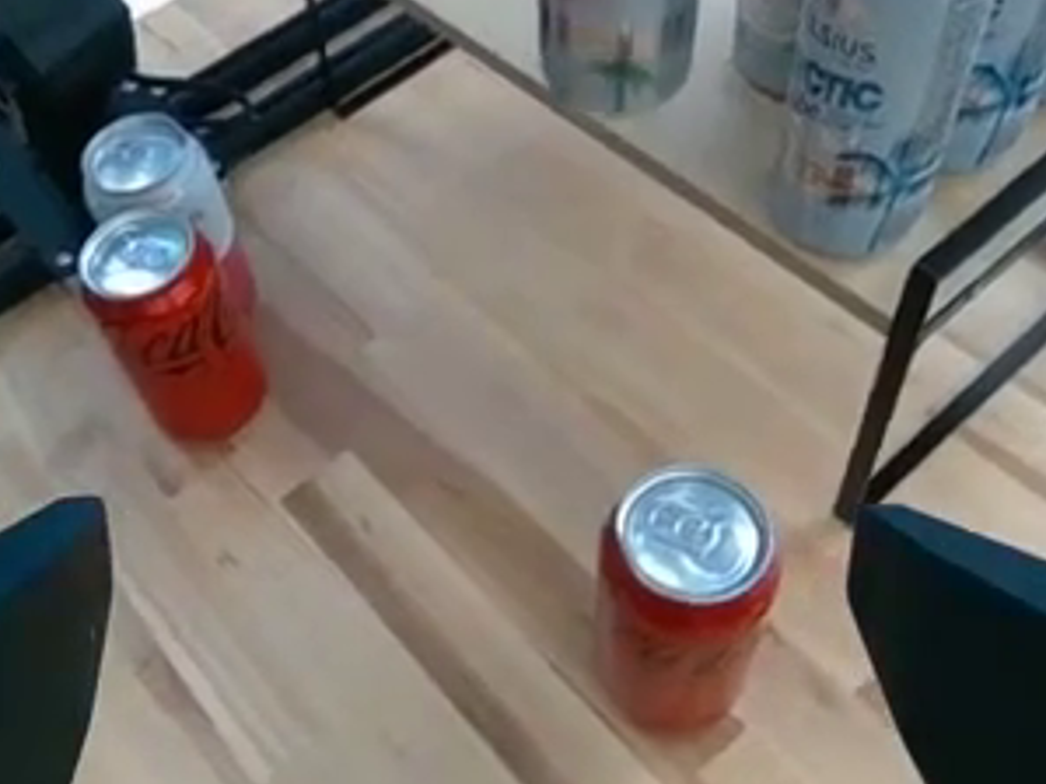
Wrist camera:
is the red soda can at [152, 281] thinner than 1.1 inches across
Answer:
No.
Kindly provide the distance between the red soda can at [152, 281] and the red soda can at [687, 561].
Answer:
10.4 inches.
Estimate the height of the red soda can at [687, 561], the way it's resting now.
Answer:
4.9 inches.
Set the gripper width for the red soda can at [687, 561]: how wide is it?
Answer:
2.4 inches.
